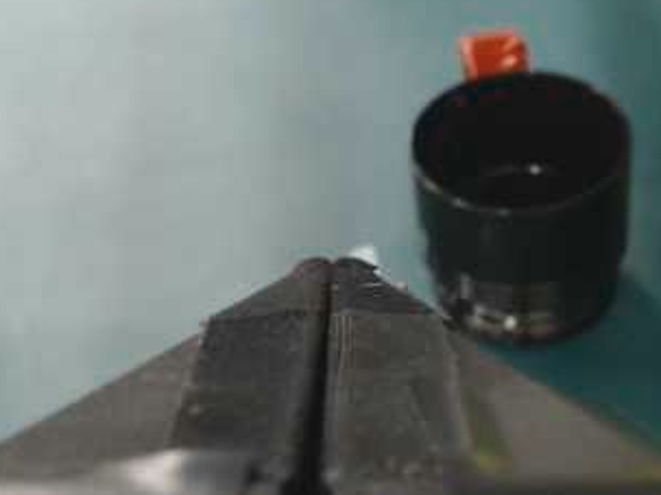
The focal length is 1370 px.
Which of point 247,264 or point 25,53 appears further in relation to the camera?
point 25,53

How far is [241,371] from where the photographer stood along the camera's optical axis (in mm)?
88

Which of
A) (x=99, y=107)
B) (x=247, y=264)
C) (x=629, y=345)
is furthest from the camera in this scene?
(x=99, y=107)

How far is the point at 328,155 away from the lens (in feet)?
1.822

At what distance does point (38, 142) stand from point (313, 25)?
13.5 cm

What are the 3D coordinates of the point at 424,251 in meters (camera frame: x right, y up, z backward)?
(0.035, -0.002, -0.506)

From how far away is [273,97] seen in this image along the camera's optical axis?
590mm

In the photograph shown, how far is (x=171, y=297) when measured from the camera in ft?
1.655

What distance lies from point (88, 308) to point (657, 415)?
209 millimetres

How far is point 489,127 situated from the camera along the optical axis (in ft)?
1.609

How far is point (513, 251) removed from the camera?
0.431 m

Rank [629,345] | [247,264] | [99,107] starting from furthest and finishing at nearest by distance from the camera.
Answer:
[99,107] > [247,264] > [629,345]

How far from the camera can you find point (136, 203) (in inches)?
21.56

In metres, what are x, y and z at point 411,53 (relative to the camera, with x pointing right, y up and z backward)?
(0.035, 0.085, -0.603)

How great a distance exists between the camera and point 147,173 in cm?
56.2

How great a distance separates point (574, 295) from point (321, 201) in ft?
0.407

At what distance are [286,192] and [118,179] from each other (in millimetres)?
71

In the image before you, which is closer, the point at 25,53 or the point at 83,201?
the point at 83,201

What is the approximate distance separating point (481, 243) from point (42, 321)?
17.0cm

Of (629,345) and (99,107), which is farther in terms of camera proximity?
(99,107)

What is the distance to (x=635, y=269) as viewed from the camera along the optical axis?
0.485 meters

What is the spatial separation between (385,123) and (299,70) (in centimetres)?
5.6

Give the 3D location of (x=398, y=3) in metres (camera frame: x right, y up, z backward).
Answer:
(0.031, 0.112, -0.633)
